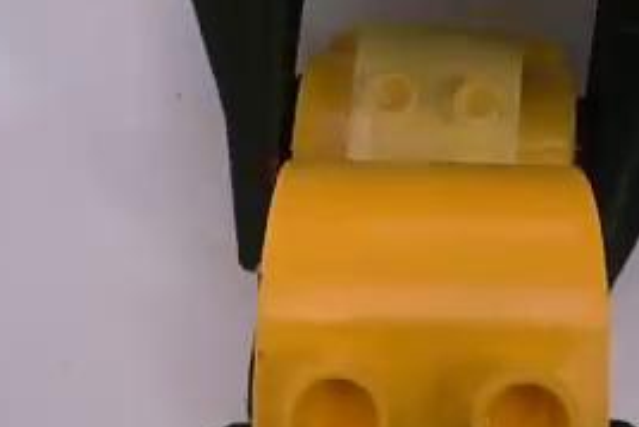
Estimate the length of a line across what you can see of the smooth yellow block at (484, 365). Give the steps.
Real span ≈ 3.3 cm
Edge pixels: (254, 364), (609, 367)
Apparent span = √((609 - 254)² + (367 - 364)²) = 355 px
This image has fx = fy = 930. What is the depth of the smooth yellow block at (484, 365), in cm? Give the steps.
Depth = focal length · real span / apparent span = 930 · 3.3 / 355 = 8.6 cm
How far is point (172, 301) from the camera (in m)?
0.204
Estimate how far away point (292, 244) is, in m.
0.091
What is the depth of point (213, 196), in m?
0.212
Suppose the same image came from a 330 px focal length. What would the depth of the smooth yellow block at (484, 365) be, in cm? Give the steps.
Depth = focal length · real span / apparent span = 330 · 3.3 / 355 = 3.1 cm
